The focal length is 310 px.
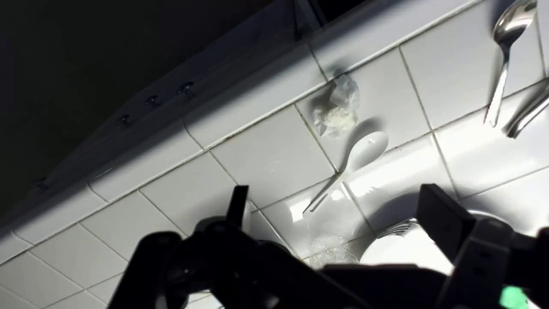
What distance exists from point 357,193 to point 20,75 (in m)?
1.440

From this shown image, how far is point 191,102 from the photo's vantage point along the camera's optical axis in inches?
16.67

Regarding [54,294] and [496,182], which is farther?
[54,294]

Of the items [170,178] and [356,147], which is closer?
[356,147]

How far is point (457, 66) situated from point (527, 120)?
0.104 m

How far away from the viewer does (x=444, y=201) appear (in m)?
0.136

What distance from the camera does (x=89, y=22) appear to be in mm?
1107

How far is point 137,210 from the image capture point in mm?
419

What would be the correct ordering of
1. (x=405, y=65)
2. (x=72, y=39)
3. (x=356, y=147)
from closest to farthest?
(x=405, y=65), (x=356, y=147), (x=72, y=39)

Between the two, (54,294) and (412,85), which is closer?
(412,85)

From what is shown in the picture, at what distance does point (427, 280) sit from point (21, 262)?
1.990 feet

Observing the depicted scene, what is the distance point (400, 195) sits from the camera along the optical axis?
38.8cm

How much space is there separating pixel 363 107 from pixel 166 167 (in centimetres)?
23.6

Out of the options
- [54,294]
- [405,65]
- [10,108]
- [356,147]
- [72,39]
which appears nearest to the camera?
[405,65]

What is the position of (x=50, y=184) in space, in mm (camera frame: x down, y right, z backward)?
(45, -368, -512)

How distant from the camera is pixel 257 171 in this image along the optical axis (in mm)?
374

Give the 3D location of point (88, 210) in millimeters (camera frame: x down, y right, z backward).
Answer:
(72, -252, -421)

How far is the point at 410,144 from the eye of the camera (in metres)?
0.348

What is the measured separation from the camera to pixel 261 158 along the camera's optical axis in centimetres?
36.3

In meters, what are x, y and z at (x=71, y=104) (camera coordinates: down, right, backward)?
(-0.210, -0.830, -1.272)

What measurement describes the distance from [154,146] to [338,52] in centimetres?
22.9

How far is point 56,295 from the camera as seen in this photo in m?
0.536

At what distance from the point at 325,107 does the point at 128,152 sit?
24.1 cm
